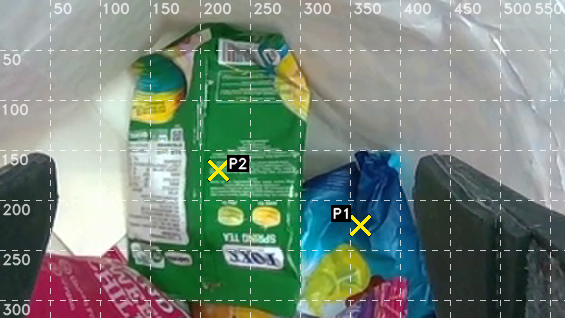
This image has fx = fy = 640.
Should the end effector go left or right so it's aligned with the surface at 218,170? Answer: Left
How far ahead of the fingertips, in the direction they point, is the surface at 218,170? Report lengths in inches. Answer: 5.1 inches
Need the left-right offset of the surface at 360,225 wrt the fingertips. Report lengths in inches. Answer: Right: 2.4 inches
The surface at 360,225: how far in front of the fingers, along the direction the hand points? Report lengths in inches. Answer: 3.6 inches
